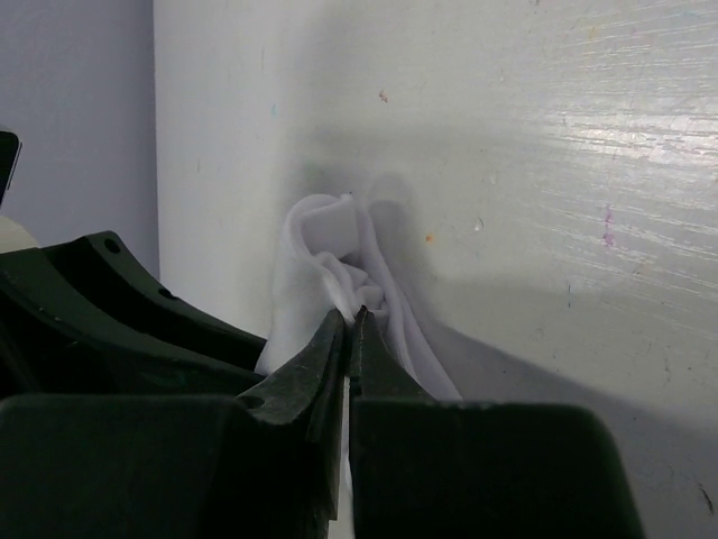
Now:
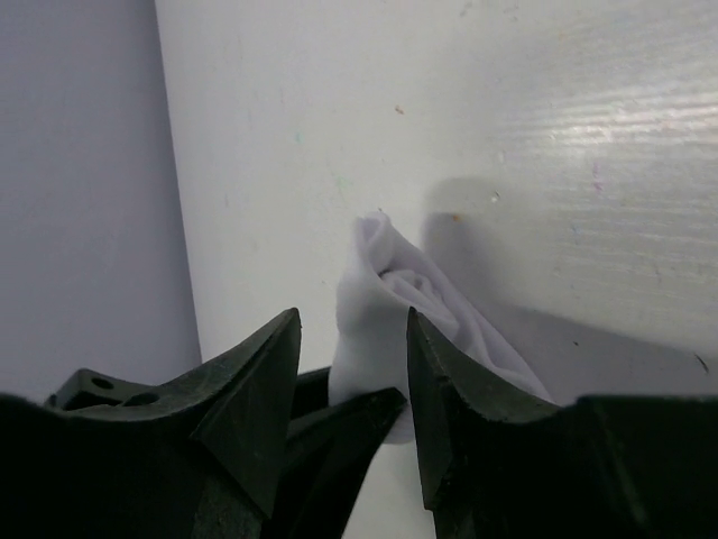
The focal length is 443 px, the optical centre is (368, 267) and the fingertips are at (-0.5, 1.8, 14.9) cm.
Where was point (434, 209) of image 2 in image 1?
[406, 221]
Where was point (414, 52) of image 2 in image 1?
[409, 28]
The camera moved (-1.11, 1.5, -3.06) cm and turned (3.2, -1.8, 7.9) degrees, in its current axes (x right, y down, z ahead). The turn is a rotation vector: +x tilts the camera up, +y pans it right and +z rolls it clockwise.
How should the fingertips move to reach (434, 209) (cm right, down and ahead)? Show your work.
Same point in image 1: (406, 221)
Lens distortion: small
Corrected for the turn = (406, 221) rotated by (-3.2, 1.8, -7.9) degrees = (415, 240)
Parallax in y = 240 − 209 = 31 px
Pixels from centre = 240 − 267 = -27 px
Depth = (focal length × move down − pixels from centre × move ahead) ÷ parallax = (443 × 1.5 − (-27) × (-3.06)) ÷ 31 = (664.5 − 82.62) ÷ 31 = 581.88 ÷ 31 = 18.8 cm
Right of the camera = (x − centre x) × depth ÷ focal length = (434 − 368) × 18.8 ÷ 443 = 2.8 cm
Down from the camera = (y − centre y) × depth ÷ focal length = (209 − 267) × 18.8 ÷ 443 = -2.5 cm
From the fingertips = (right, down, depth) − fingertips = (2.8, -2.5, 18.8) − (-0.5, 1.8, 14.9) = (3.3, -4.3, 3.9) cm
If I closed now, would that point be between the fingertips? no
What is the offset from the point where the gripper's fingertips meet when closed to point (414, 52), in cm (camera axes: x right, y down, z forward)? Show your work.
Same point in image 1: (409, 28)
Lens distortion: small
Corrected for the turn = (409, 28) rotated by (-3.2, 1.8, -7.9) degrees = (391, 54)
Parallax in x = 391 − 414 = -23 px
Pixels from centre = 391 − 368 = 23 px
Depth = (focal length × move right − pixels from centre × move ahead) ÷ parallax = (443 × (-1.11) − 23 × (-3.06)) ÷ (-23) = (-491.73 − (-70.38)) ÷ (-23) = -421.35 ÷ (-23) = 18.3 cm
Right of the camera = (x − centre x) × depth ÷ focal length = (414 − 368) × 18.3 ÷ 443 = 1.9 cm
Down from the camera = (y − centre y) × depth ÷ focal length = (52 − 267) × 18.3 ÷ 443 = -8.9 cm
From the fingertips = (right, down, depth) − fingertips = (1.9, -8.9, 18.3) − (-0.5, 1.8, 14.9) = (2.4, -10.7, 3.4) cm
If I closed now, would that point be between the fingertips? no
